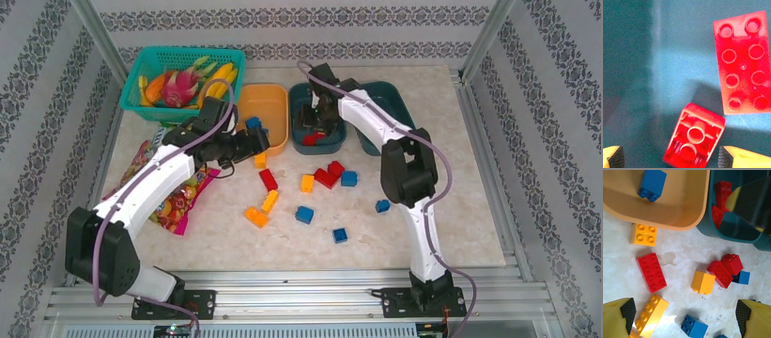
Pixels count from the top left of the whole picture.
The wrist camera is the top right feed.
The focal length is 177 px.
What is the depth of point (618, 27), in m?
0.114
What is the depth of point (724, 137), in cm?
14.6
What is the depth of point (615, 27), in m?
0.112
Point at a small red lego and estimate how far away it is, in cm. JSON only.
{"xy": [694, 140], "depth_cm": 13.1}
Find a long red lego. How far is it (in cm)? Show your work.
Location: (743, 63)
Edges: (739, 16), (748, 113)
Span in the image = sqrt((748 - 739)^2 + (113 - 16)^2) = 97 px
Actual span ≈ 6.3 cm
Distance from the camera = focal length * actual span / span in the image = 177 * 6.3 / 97 = 11.5 cm
